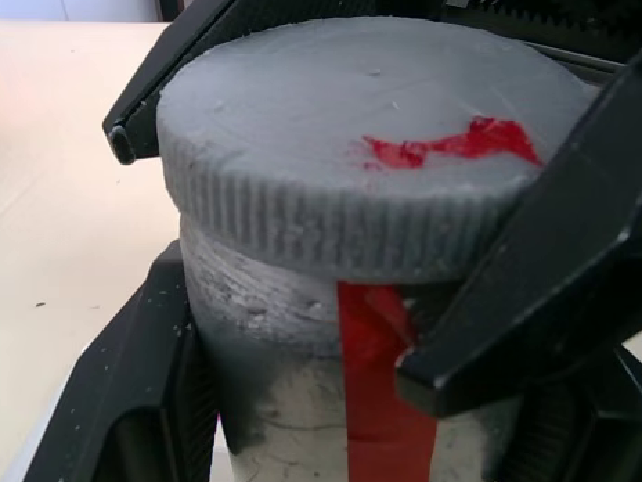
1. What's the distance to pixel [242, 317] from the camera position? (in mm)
61 mm
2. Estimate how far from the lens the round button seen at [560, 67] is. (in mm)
I'd need a view that shows the round button, and this one doesn't.
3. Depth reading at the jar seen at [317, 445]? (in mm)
66 mm
